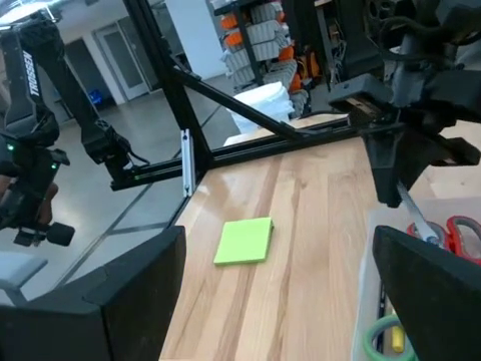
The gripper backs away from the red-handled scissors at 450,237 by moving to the left.
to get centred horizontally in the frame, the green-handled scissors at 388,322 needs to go left.
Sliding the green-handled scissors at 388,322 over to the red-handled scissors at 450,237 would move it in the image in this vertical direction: up.
